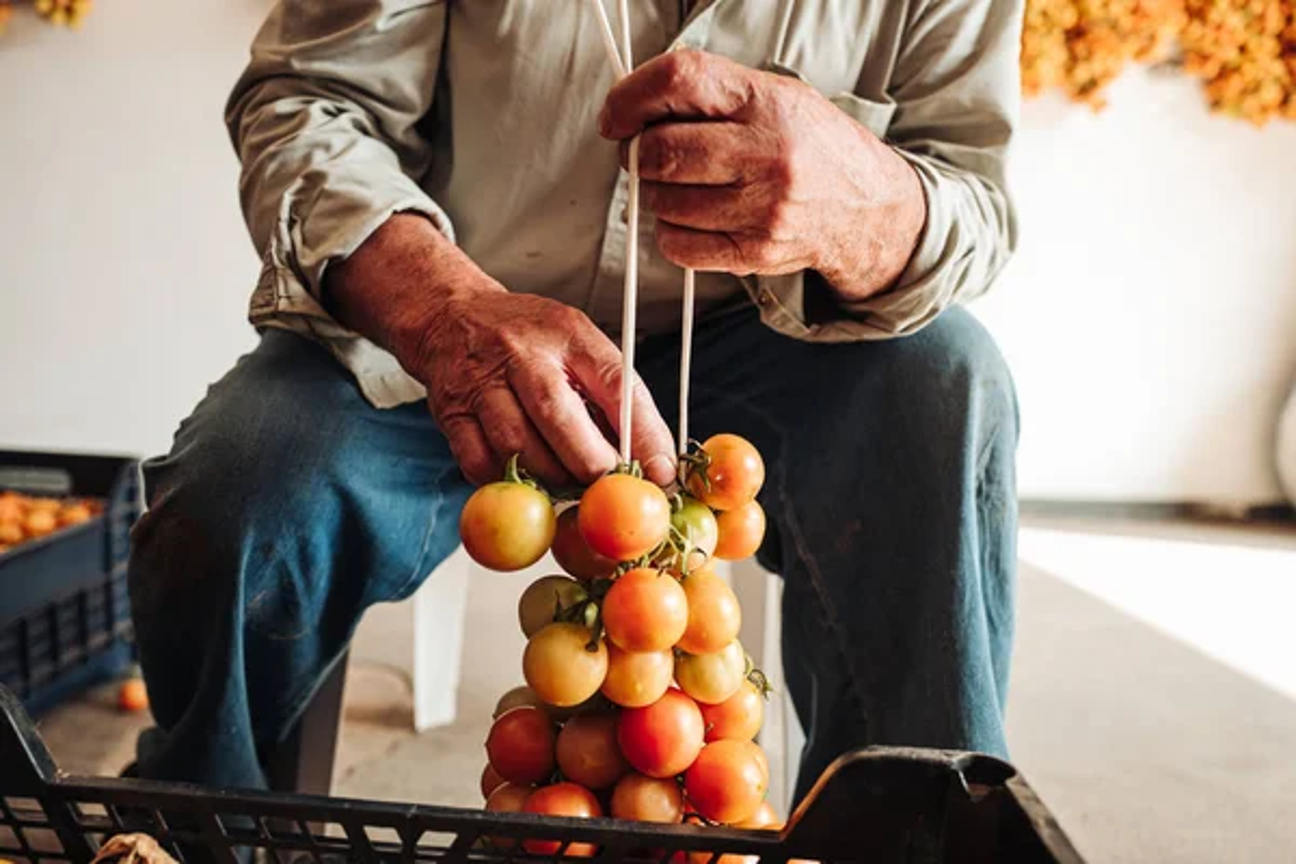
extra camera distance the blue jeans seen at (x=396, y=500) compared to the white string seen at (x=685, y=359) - 24.5 cm
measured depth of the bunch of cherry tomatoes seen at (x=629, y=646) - 72.9 cm
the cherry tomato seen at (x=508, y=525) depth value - 73.6 cm
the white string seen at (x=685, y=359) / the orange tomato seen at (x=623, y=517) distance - 11.4 cm
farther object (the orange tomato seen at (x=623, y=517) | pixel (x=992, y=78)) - Pixel (x=992, y=78)
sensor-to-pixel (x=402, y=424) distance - 105.6 cm
